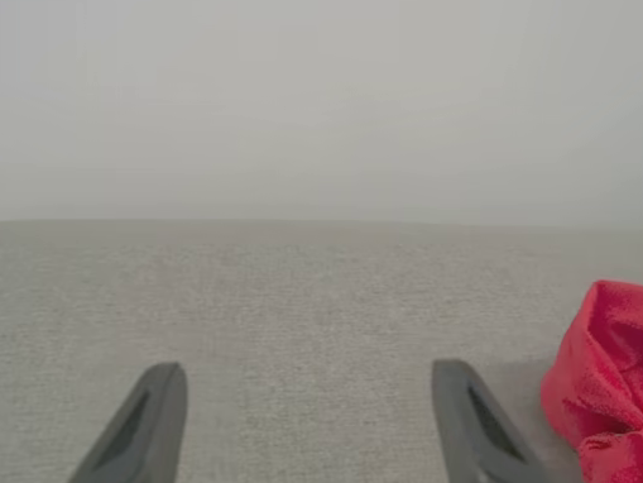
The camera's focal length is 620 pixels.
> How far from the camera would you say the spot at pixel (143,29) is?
About 57.6 centimetres.
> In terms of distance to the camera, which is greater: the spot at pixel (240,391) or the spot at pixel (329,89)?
Looks like the spot at pixel (329,89).
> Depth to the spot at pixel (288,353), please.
Around 33.0 centimetres.
